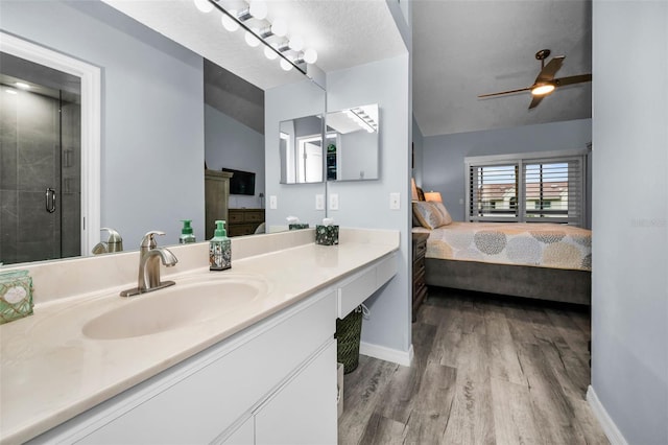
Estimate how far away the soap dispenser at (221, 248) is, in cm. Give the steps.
Endpoints: (220, 220), (220, 270)
Actual span ≈ 19.4 cm
Apparent span = 270 - 220 = 50 px
Focal length ≈ 290 px
Depth = focal length × actual span / apparent span = 290 × 19.4 / 50 = 112.5 cm
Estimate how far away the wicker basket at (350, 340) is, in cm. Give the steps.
Endpoints: (353, 309), (346, 374)
Actual span ≈ 38.2 cm
Apparent span = √((353 - 346)² + (374 - 309)²) = 65 px
Depth = focal length × actual span / apparent span = 290 × 38.2 / 65 = 170.4 cm
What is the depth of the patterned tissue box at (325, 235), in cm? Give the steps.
Endpoints: (315, 234), (338, 234)
Actual span ≈ 14.7 cm
Apparent span = 338 - 315 = 23 px
Depth = focal length × actual span / apparent span = 290 × 14.7 / 23 = 185.3 cm
